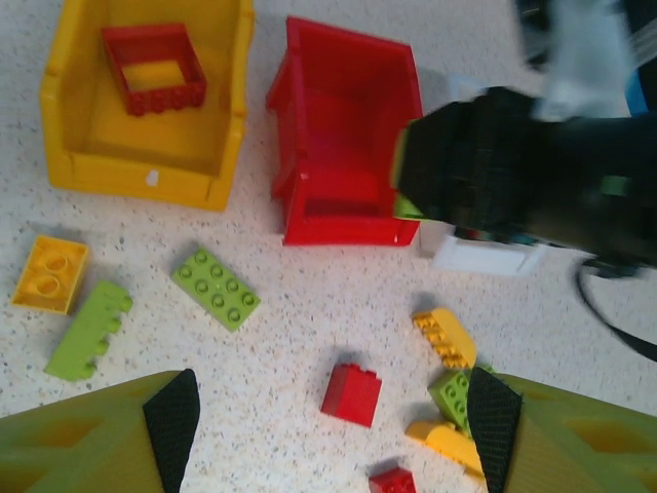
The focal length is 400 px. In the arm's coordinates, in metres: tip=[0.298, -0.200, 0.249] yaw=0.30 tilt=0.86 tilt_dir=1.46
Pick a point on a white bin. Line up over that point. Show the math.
White bin: at (482, 255)
Going straight down, the gripper lands at: (204, 375)
Gap right in the picture: about 0.240 m
Gap up in the picture: about 0.110 m
Picture right, in the arm's axes = (cos(yaw), sin(yaw)) = (cos(0.30), sin(0.30)) = (0.955, 0.296)
Picture up, in the arm's axes = (-sin(yaw), cos(yaw)) = (-0.296, 0.955)
Move = gap right * picture right + gap up * picture up = 0.240 * (0.955, 0.296) + 0.110 * (-0.296, 0.955) = (0.197, 0.176) m
Target = tip + move = (0.298, -0.200) + (0.197, 0.176) = (0.495, -0.024) m
Distance to move = sqrt(0.197^2 + 0.176^2) = 0.264 m
Lined up already (within 0.02 m)? 0.264 >= 0.02, so no
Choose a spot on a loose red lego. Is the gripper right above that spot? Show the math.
Loose red lego: at (351, 393)
Going straight down, the gripper lands at: (204, 375)
Gap right in the picture: about 0.107 m
Gap up in the picture: about -0.013 m
Picture right, in the arm's axes = (cos(yaw), sin(yaw)) = (cos(0.30), sin(0.30)) = (0.955, 0.296)
Picture up, in the arm's axes = (-sin(yaw), cos(yaw)) = (-0.296, 0.955)
Move = gap right * picture right + gap up * picture up = 0.107 * (0.955, 0.296) + (-0.013) * (-0.296, 0.955) = (0.106, 0.019) m
Target = tip + move = (0.298, -0.200) + (0.106, 0.019) = (0.404, -0.181) m
Distance to move = sqrt(0.106^2 + 0.019^2) = 0.108 m
Lined up (within 0.02 m)? 0.108 >= 0.02, so no
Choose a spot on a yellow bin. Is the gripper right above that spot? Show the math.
Yellow bin: at (143, 154)
Going straight down, the gripper lands at: (204, 375)
Gap right in the picture: about -0.065 m
Gap up in the picture: about 0.170 m
Picture right, in the arm's axes = (cos(yaw), sin(yaw)) = (cos(0.30), sin(0.30)) = (0.955, 0.296)
Picture up, in the arm's axes = (-sin(yaw), cos(yaw)) = (-0.296, 0.955)
Move = gap right * picture right + gap up * picture up = -0.065 * (0.955, 0.296) + 0.170 * (-0.296, 0.955) = (-0.112, 0.143) m
Target = tip + move = (0.298, -0.200) + (-0.112, 0.143) = (0.186, -0.057) m
Distance to move = sqrt((-0.112)^2 + 0.143^2) = 0.182 m
Lined up (within 0.02 m)? 0.182 >= 0.02, so no
